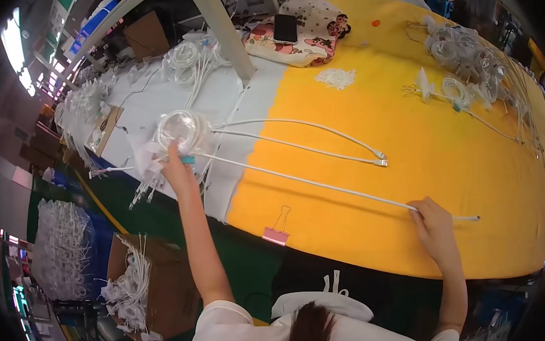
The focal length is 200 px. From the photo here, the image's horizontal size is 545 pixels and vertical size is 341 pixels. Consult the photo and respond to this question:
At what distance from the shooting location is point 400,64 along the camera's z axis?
422mm

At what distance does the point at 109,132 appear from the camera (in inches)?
27.95

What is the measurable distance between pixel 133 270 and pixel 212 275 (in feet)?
2.809

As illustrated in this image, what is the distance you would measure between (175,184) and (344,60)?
0.533 metres

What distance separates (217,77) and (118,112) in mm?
635

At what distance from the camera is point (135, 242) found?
0.775 m

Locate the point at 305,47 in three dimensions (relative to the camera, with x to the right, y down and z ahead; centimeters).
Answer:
(9.5, -34.4, 46.3)

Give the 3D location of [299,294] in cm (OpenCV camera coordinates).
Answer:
(6.4, 29.0, 38.8)

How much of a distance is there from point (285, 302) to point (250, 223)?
8.69 inches

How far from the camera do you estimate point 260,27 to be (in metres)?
0.501

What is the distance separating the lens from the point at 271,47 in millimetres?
493

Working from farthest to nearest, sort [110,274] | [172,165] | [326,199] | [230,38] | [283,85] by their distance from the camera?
[110,274]
[283,85]
[230,38]
[326,199]
[172,165]

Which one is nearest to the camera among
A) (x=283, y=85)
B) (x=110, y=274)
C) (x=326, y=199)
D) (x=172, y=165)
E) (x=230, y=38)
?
(x=172, y=165)

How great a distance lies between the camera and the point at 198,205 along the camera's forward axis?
12.98 inches

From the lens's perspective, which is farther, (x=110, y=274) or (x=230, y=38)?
(x=110, y=274)

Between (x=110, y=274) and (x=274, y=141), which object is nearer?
(x=274, y=141)

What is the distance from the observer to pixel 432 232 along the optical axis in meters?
0.205

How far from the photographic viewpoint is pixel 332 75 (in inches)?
18.23

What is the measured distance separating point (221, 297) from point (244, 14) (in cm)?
99.3

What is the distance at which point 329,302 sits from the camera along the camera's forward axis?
0.347 meters

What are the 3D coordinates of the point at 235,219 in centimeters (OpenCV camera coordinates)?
(-7.9, 10.5, 40.7)

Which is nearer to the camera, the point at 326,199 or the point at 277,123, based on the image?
the point at 326,199

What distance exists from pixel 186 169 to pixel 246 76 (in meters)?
0.346
